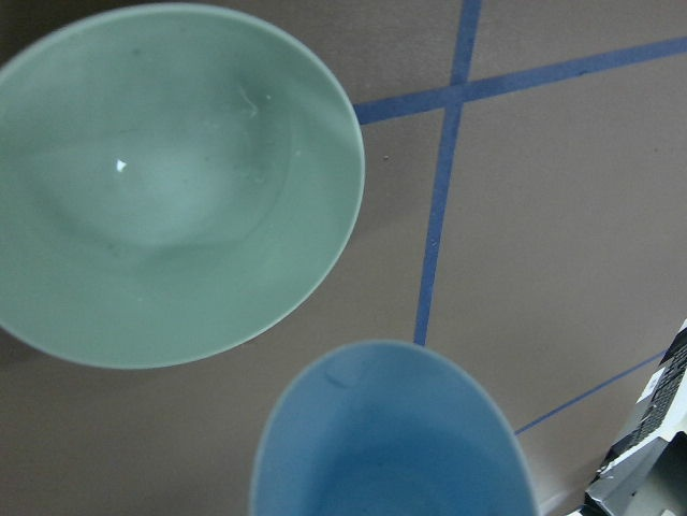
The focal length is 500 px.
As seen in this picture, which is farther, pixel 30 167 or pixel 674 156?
pixel 674 156

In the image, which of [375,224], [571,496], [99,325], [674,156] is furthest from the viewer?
[571,496]

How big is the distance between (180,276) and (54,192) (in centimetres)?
5.3

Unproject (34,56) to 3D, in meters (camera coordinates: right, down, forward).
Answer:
(-0.084, -0.054, 0.133)

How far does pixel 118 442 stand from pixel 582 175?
12.12 inches

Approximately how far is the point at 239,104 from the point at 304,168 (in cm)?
3.2

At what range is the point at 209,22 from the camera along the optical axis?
13.1 cm

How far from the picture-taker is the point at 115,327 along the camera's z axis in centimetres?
17.3

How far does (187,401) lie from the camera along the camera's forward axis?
0.260m

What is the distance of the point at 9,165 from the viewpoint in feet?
0.498

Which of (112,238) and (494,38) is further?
(494,38)

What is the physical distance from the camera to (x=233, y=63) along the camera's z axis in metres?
0.161

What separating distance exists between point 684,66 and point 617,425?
0.565 m

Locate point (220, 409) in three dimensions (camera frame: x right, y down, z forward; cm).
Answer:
(-6.9, 8.5, 27.6)

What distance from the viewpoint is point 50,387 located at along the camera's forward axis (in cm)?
21.6

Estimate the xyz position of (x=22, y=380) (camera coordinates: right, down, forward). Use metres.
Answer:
(-0.135, 0.052, 0.207)

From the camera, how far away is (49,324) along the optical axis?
0.155 meters

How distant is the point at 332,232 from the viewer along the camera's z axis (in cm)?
18.6

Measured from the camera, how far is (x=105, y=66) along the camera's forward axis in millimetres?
149

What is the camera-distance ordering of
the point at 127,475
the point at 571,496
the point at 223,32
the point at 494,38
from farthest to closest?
the point at 571,496, the point at 127,475, the point at 494,38, the point at 223,32

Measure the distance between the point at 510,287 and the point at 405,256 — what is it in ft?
0.366

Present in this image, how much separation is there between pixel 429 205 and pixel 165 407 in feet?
0.567

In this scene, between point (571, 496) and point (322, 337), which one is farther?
point (571, 496)
